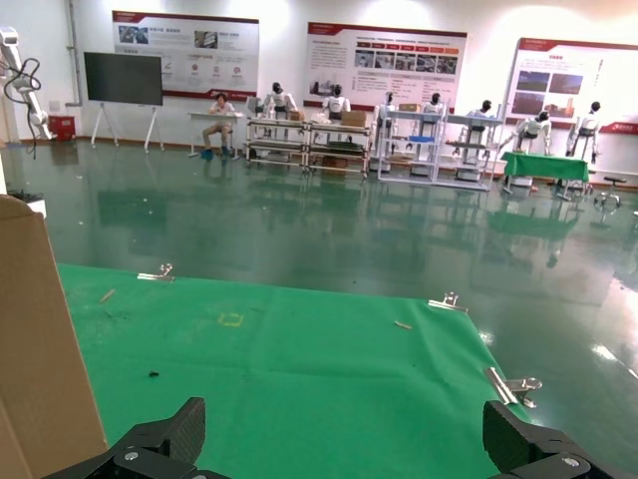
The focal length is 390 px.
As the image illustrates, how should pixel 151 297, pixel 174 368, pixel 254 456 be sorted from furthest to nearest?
1. pixel 151 297
2. pixel 174 368
3. pixel 254 456

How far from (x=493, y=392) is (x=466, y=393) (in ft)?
0.14

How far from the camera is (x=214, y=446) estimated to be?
1.361ft

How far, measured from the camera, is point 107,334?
0.59 metres

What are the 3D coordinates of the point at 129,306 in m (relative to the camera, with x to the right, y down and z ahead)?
(-0.336, 0.114, 0.680)

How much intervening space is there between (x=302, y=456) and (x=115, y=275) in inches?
22.93

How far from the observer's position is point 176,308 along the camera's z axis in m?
0.69

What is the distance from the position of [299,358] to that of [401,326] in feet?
0.70

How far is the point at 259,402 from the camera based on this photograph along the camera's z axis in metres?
0.48

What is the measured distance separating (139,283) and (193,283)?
0.344 ft

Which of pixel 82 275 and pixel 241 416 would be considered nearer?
pixel 241 416

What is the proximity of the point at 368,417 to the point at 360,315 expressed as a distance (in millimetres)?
269

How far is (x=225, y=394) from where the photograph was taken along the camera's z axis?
1.617ft

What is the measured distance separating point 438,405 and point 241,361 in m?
0.28

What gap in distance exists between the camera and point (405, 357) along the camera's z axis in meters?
0.61

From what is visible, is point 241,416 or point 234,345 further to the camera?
point 234,345

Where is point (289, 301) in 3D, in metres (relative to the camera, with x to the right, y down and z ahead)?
(-0.062, 0.117, 0.766)

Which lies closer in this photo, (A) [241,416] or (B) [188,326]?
(A) [241,416]

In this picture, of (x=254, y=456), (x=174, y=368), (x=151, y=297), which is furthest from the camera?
(x=151, y=297)

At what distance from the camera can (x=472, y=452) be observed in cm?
43.8

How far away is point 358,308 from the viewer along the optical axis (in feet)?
2.51

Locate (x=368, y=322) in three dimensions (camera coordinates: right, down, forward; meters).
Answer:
(0.086, 0.147, 0.710)

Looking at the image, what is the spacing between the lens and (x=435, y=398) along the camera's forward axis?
52.2cm
